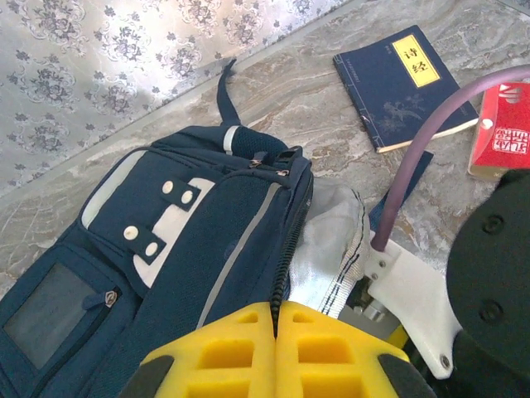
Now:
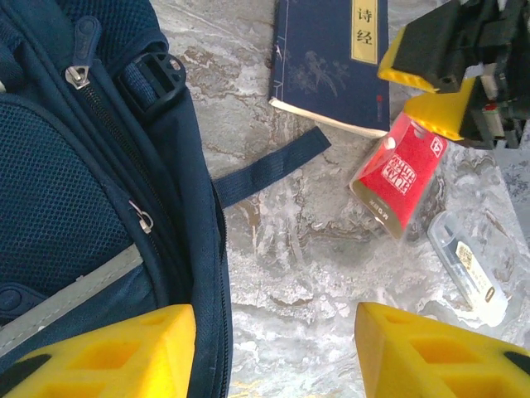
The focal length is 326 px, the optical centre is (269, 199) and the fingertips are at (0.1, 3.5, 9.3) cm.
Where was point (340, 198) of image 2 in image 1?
[467, 185]
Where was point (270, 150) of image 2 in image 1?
[394, 180]
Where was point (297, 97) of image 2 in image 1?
[394, 137]
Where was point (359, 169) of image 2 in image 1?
[470, 156]
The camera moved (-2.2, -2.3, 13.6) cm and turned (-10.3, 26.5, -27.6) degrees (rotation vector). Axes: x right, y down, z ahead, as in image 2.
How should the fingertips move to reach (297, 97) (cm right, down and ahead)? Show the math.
Same point in image 1: (394, 137)
Lens distortion: small
Without the rotation = (394, 137) rotated by (10.3, -26.5, 27.6) degrees = (272, 111)
Disparity in x = 272 − 297 = -25 px
Pixels from centre = 272 − 269 = 3 px
Depth = (focal length × move right − pixels from centre × move ahead) / disparity = (326 × (-2.2) − 3 × 13.6) / (-25) = (-717.2 − 40.8) / (-25) = -758 / (-25) = 30.3 cm
Right of the camera = (x − centre x) × depth / focal length = (297 − 269) × 30.3 / 326 = 2.6 cm
Down from the camera = (y − centre y) × depth / focal length = (97 − 199) × 30.3 / 326 = -9.5 cm
From the fingertips = (right, down, depth) − fingertips = (2.6, -9.5, 30.3) − (0.1, 3.5, 9.3) = (2.5, -13.0, 21.0) cm
Between the fingers? no
